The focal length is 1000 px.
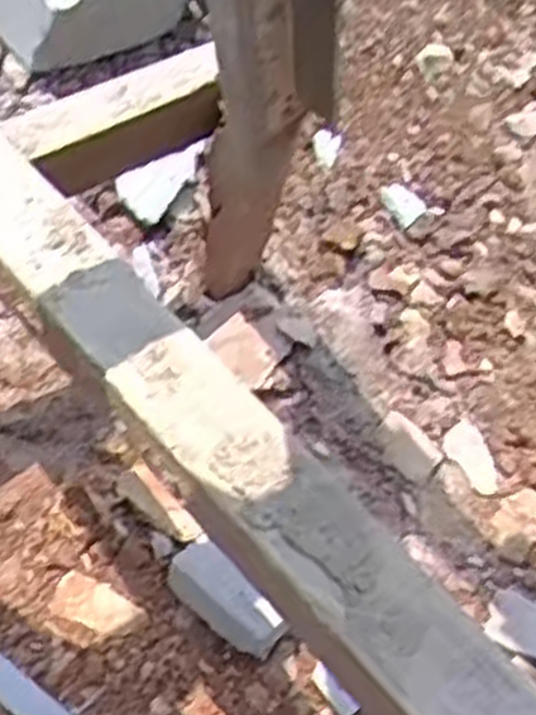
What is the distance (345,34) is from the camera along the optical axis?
1.160m

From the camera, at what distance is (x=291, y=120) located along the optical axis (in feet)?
2.562

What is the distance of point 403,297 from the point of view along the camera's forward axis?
3.314 ft

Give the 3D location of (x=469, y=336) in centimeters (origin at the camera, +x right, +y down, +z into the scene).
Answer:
(19.7, -1.9, 101.0)

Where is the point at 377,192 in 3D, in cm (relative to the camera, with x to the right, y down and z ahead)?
(11.1, -16.8, 106.3)

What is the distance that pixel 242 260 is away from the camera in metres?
0.957

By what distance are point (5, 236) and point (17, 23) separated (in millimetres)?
446

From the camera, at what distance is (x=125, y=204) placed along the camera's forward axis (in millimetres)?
987

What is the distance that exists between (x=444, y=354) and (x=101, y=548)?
385mm

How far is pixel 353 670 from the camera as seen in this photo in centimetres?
50.0

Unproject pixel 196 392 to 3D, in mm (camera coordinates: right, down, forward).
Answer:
(-41, 20, 575)

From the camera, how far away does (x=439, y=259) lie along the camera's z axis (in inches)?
41.13

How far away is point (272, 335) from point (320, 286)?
84 millimetres

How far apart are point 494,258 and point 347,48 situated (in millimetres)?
297

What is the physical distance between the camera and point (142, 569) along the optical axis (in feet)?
2.734

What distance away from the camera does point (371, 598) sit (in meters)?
0.509

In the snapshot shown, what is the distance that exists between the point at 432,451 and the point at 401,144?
0.355 metres

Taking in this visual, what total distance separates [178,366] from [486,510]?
1.479 feet
